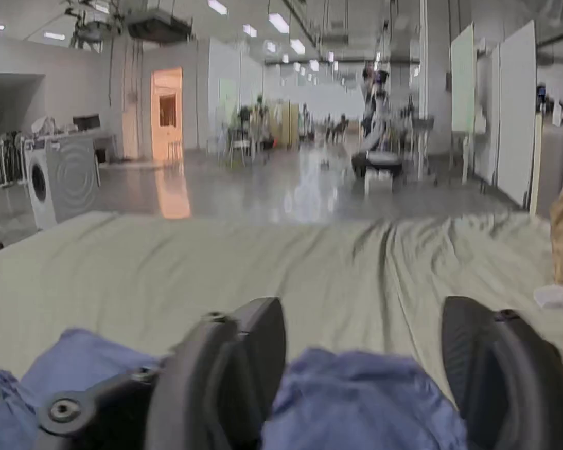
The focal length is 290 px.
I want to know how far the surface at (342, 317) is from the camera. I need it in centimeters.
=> Approximately 52 cm.
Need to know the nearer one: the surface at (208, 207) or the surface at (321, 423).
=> Should be the surface at (321, 423).
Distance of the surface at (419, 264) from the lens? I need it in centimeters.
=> Somewhere near 65 cm.
